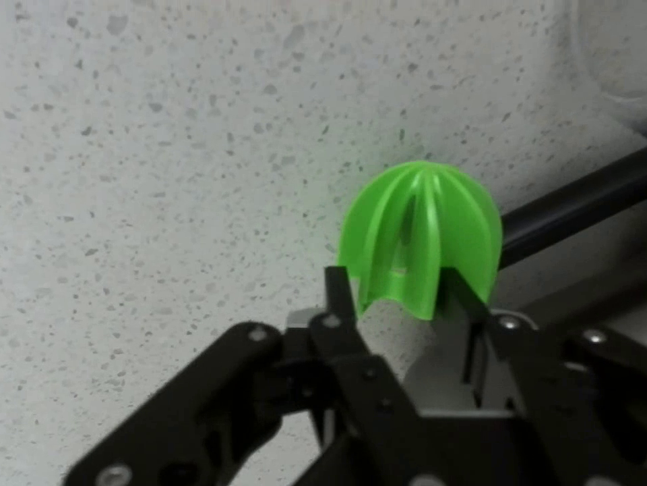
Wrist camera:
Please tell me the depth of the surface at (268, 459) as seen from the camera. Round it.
Around 0.30 meters.

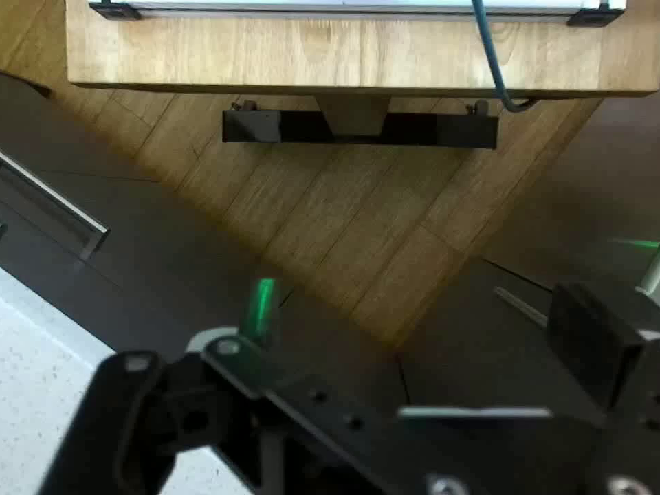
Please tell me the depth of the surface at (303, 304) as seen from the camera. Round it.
Around 1.08 meters.

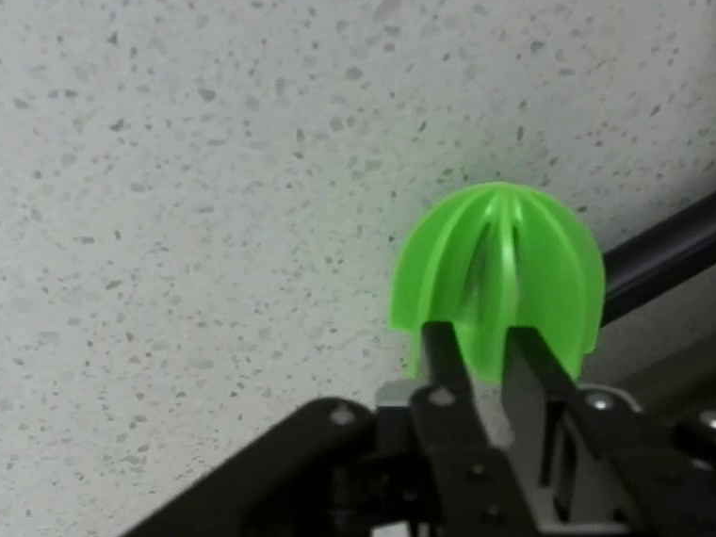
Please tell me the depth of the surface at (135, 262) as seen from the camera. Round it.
Around 0.20 meters.

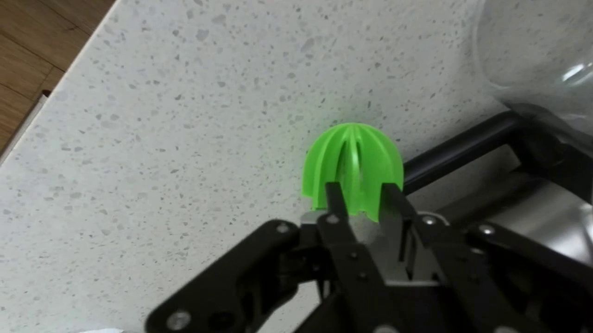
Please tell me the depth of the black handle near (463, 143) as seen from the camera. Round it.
Around 0.22 meters.

